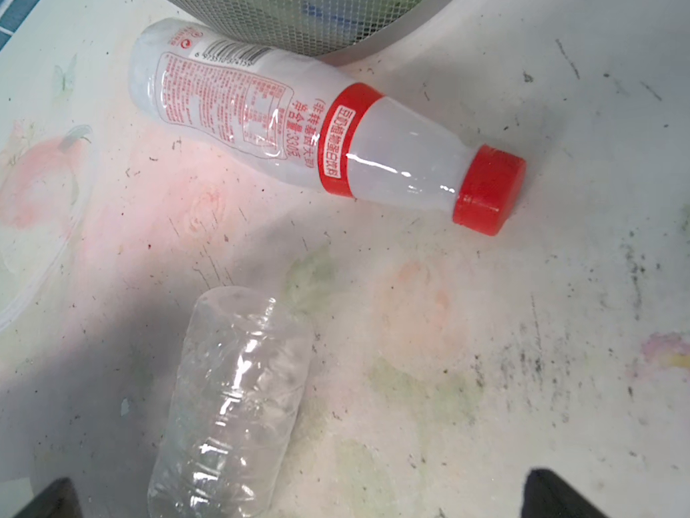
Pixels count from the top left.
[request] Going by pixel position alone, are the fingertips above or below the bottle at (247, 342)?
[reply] below
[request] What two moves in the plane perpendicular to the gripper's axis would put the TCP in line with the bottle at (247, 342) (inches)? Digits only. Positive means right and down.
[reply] (-0.8, 2.0)
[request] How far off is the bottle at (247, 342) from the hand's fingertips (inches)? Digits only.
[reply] 4.8
